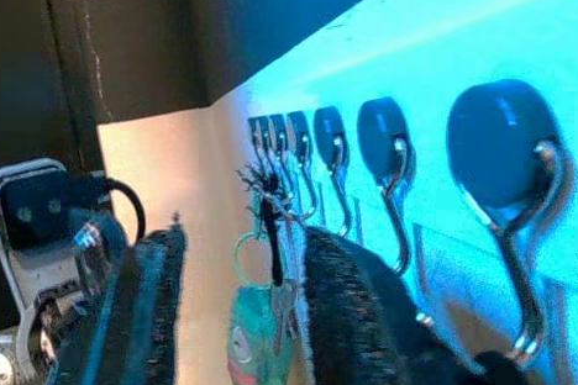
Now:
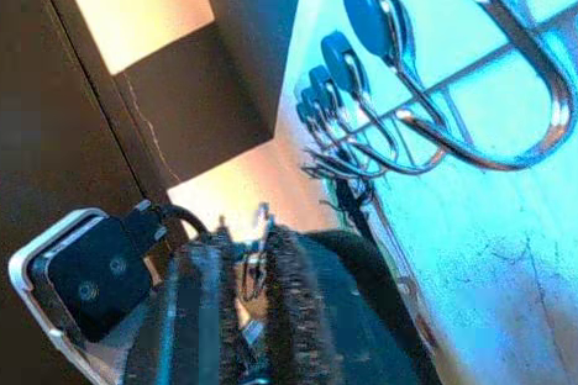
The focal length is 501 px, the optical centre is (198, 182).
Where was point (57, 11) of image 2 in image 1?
out of view
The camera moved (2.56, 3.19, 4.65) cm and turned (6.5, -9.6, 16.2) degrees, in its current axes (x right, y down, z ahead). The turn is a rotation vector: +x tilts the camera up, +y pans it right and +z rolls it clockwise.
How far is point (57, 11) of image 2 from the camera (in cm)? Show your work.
Match in image 1: out of view, so can't triangulate
Depth: about 80.1 cm
